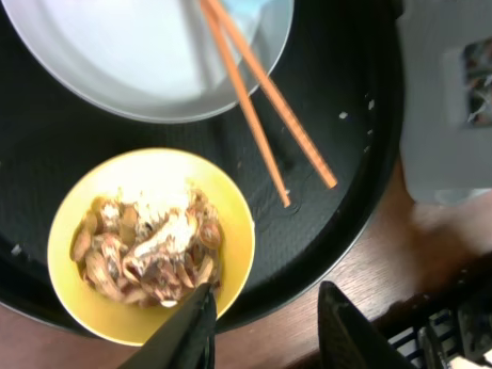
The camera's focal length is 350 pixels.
### Would you say the tray located at <18, 138> is left or right of the gripper?
left

### Measured only along the gripper's pointing direction, how far away from the fingertips is the tray located at <18, 138> in cm?
13.8 centimetres

